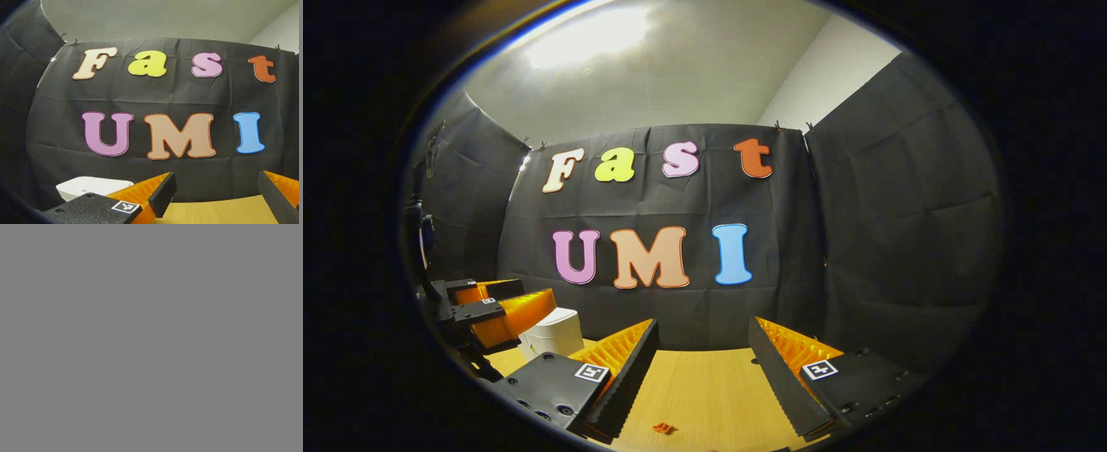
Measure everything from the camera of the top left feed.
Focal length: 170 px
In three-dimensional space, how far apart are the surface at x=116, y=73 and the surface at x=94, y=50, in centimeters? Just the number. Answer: 32.2
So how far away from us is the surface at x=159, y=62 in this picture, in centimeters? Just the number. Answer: 94.1
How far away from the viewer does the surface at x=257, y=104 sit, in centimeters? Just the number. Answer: 75.1
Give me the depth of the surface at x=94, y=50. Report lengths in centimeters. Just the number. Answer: 106.5
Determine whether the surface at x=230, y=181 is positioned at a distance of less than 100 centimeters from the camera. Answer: Yep
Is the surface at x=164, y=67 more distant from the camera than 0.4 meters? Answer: Yep
